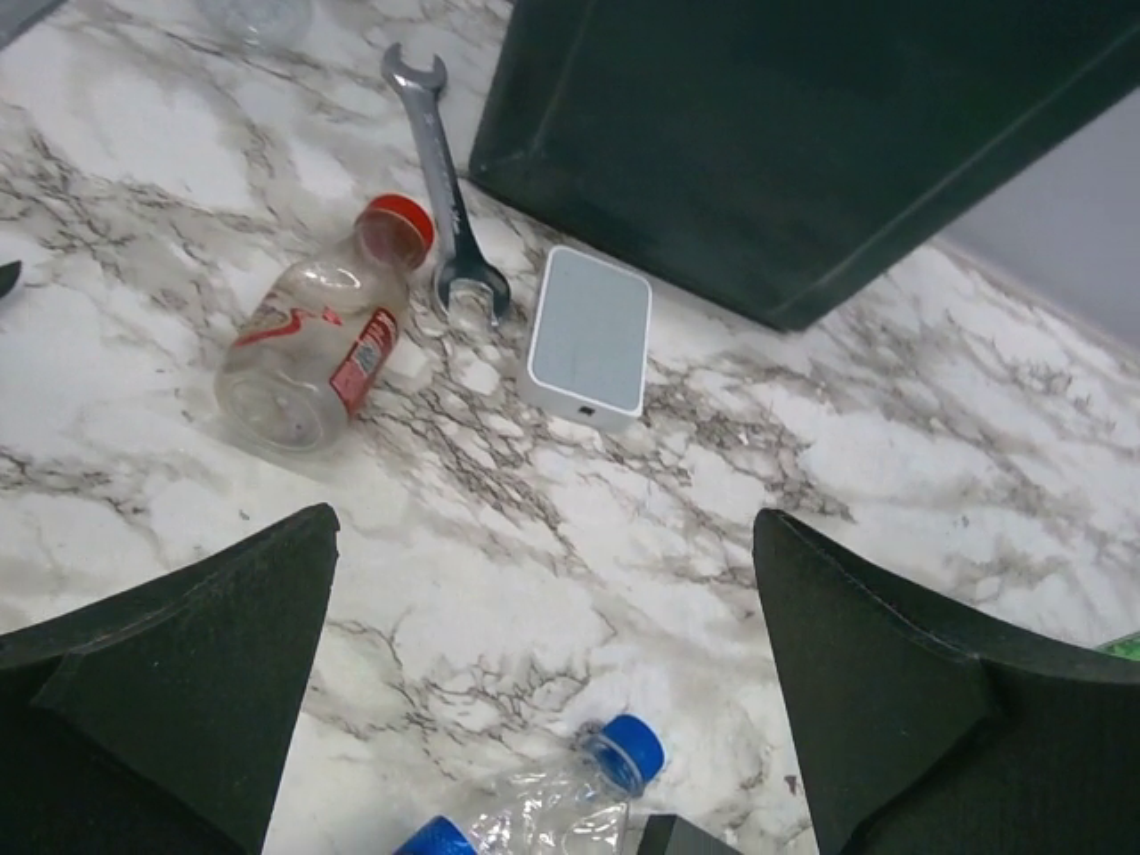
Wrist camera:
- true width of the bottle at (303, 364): 0.06 m
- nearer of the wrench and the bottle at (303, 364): the bottle
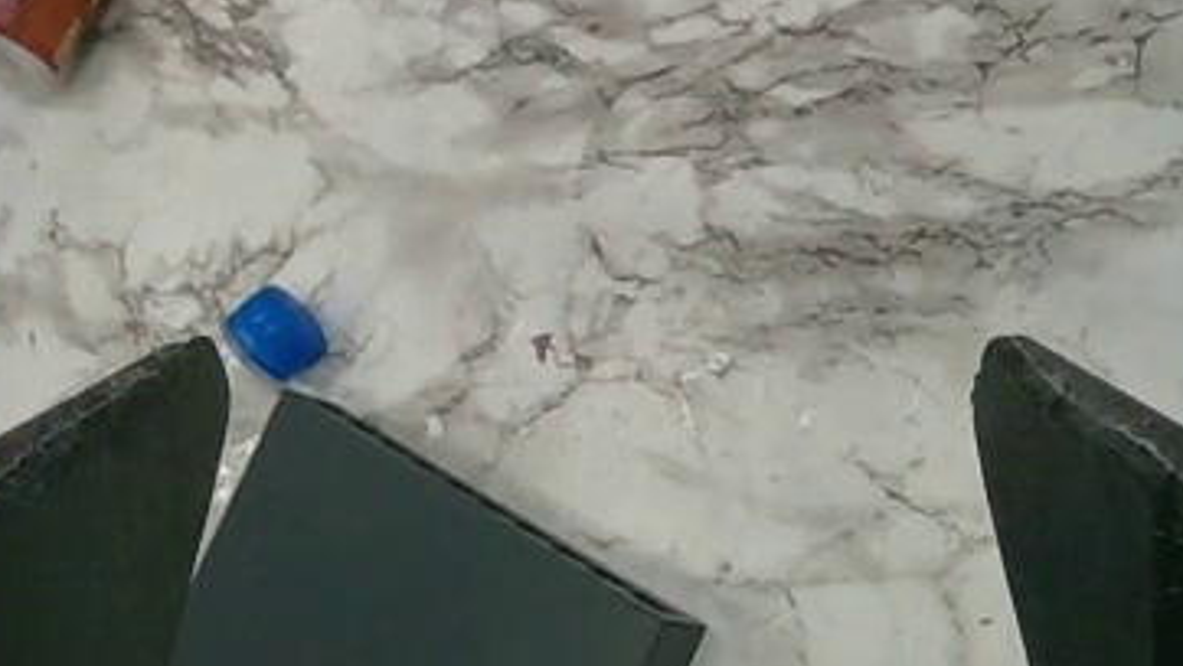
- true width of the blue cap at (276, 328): 0.03 m
